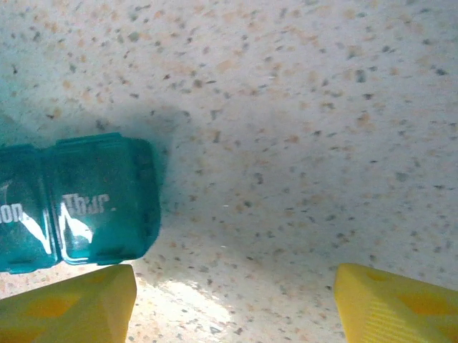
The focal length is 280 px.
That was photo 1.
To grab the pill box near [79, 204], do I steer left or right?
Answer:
left
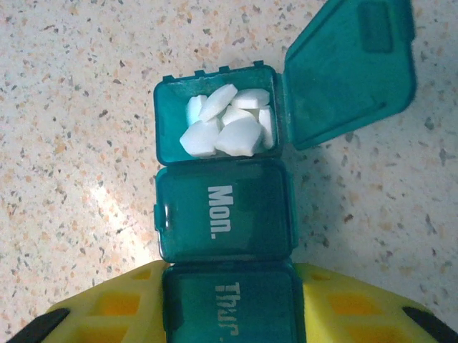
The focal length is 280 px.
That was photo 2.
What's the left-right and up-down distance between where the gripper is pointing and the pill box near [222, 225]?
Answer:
left 0.4cm, then up 2.5cm
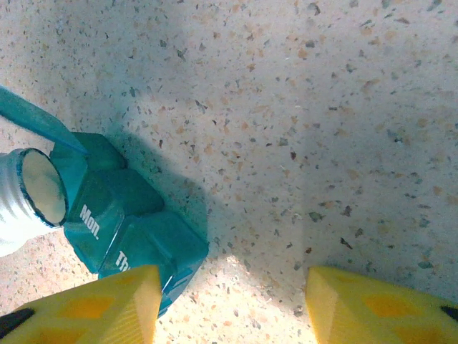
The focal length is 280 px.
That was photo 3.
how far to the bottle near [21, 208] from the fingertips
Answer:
8.2cm
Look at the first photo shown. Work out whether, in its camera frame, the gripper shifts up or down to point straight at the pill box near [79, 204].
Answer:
up
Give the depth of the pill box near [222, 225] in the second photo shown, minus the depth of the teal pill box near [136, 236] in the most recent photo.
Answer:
-2.8cm
